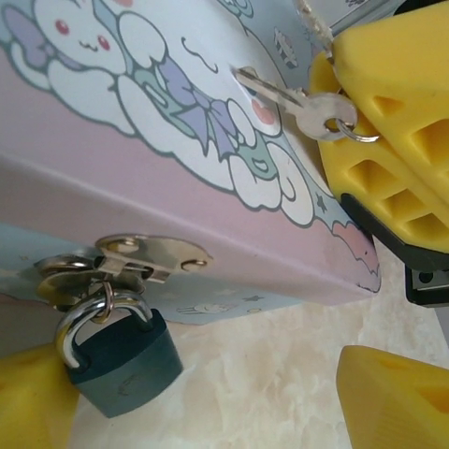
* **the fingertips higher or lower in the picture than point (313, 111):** Lower.
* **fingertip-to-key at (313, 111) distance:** 67 mm.
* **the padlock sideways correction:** Left by 17 mm.
